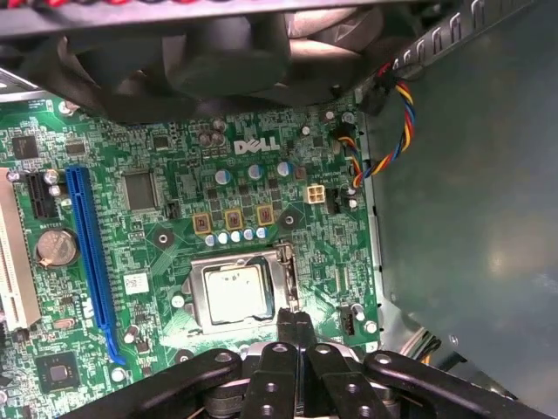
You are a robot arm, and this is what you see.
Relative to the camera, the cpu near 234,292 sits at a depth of 20.4 centimeters.
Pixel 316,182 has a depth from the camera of 21.1 centimeters.
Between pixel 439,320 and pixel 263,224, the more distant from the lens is pixel 263,224.
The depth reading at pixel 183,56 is 9.0 centimeters.
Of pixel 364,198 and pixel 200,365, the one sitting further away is pixel 364,198.
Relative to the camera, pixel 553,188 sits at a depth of 9.8 centimeters.
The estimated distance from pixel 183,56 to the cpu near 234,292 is 14.4 centimeters.
